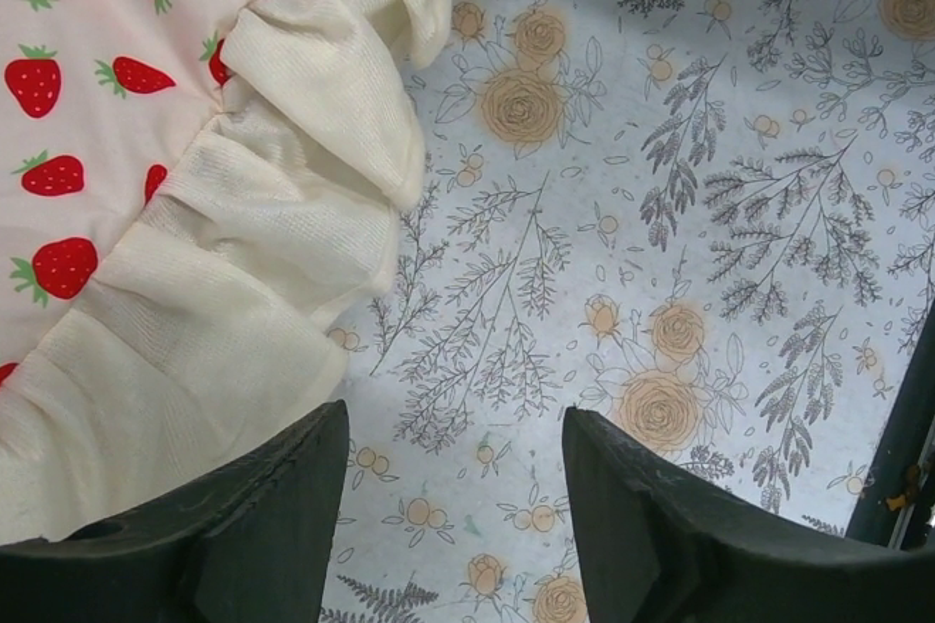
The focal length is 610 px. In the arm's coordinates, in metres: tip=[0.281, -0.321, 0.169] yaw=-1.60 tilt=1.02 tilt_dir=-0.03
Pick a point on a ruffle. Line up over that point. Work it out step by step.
Ruffle: pixel (187, 358)
Where the gripper would land: (460, 430)
Error right in the image: about -0.081 m
Error up in the image: about 0.020 m
Image right, in the arm's axes = (cos(yaw), sin(yaw)) = (cos(-1.60), sin(-1.60)) = (-0.029, -1.000)
Image up, in the arm's axes = (-sin(yaw), cos(yaw)) = (1.000, -0.029)
Move = error right * image right + error up * image up = -0.081 * (-0.029, -1.000) + 0.020 * (1.000, -0.029) = (0.022, 0.080) m
New position = tip + move = (0.281, -0.321) + (0.022, 0.080) = (0.303, -0.241) m
Distance to move = sqrt(0.022^2 + 0.080^2) = 0.083 m
Lined up already (within 0.02 m)? 0.083 >= 0.02, so no
